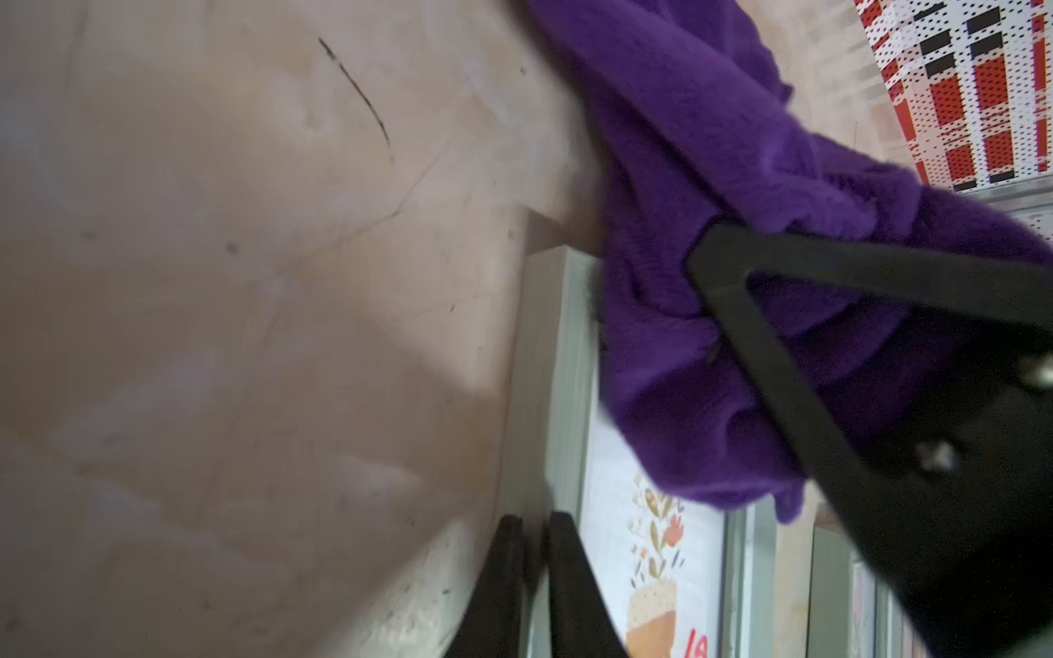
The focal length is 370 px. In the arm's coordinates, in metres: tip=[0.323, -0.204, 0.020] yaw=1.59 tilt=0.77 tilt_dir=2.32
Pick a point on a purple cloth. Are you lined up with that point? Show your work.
Purple cloth: pixel (685, 92)
Where the gripper would land if lowered vertically: (503, 513)
Gap right in the image ≈ 0.034 m
Gap up in the image ≈ 0.107 m
Image right, in the arm's axes = (cos(yaw), sin(yaw)) = (cos(1.59), sin(1.59)) = (-0.019, 1.000)
Image up, in the arm's axes = (-sin(yaw), cos(yaw)) = (-1.000, -0.019)
Move = gap right · image right + gap up · image up = 0.034 · (-0.019, 1.000) + 0.107 · (-1.000, -0.019) = (-0.108, 0.032) m
Target = tip + move = (0.323, -0.204) + (-0.108, 0.032) = (0.215, -0.172) m
Length of the move = √((-0.108)² + 0.032²) = 0.113 m
Lined up (within 0.02 m)? 0.113 ≥ 0.02, so no
